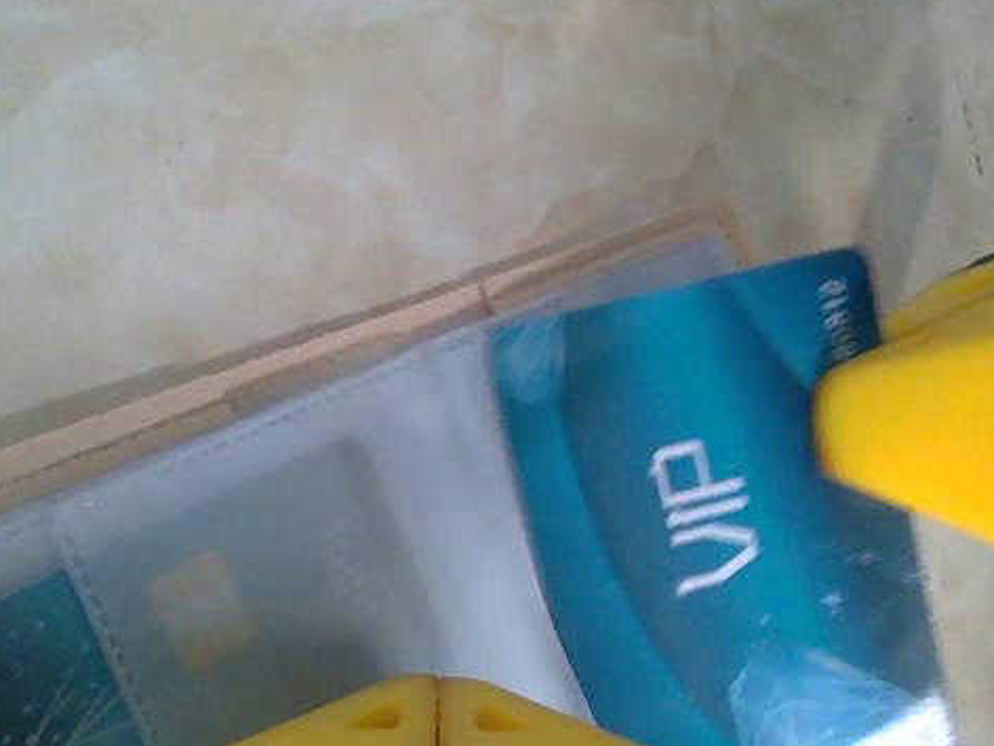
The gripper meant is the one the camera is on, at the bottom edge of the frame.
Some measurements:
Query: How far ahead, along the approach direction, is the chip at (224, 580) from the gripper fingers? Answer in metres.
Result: 0.009 metres
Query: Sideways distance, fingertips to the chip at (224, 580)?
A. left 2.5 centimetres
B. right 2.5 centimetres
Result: A. left 2.5 centimetres
